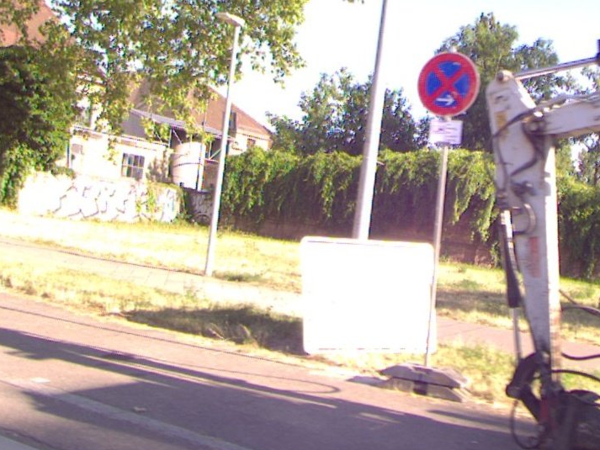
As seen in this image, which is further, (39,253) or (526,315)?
(39,253)

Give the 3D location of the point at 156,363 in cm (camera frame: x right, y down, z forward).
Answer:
(-132, 126, 803)

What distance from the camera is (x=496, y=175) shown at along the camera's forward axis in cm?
626

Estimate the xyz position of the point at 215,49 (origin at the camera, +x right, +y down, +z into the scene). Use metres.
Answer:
(-1.91, -3.96, 19.97)

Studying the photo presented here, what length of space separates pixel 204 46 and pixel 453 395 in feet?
57.0

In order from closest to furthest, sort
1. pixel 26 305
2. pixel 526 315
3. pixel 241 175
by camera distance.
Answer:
pixel 526 315
pixel 26 305
pixel 241 175

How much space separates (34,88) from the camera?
2932 centimetres

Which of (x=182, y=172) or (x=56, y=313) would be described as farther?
(x=182, y=172)

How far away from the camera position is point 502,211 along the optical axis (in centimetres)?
614

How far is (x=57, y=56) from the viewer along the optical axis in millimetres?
26199

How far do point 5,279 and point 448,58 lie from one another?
7.58 meters

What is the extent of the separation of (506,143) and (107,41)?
1903 centimetres

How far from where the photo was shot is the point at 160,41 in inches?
795

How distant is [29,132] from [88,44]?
6875 millimetres

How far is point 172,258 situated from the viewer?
18490mm

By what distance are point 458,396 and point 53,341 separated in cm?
415

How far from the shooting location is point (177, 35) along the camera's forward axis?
20382 millimetres

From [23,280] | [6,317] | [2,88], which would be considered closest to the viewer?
[6,317]

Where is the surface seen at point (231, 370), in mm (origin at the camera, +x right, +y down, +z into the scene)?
(-621, 1332, 8009)

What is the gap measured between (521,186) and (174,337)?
4.71 metres

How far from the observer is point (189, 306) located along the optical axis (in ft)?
36.5

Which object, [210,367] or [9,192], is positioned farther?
[9,192]

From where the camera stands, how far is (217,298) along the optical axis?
42.4ft
